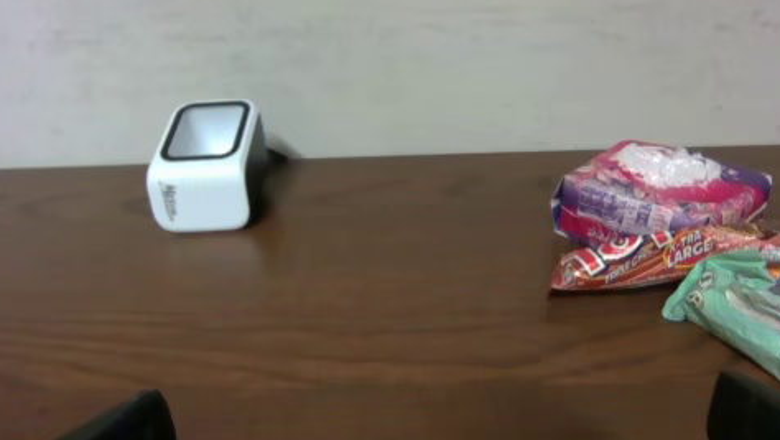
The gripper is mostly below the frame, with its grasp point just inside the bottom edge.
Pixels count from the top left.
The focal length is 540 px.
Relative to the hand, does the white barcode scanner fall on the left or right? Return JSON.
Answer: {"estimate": "left"}
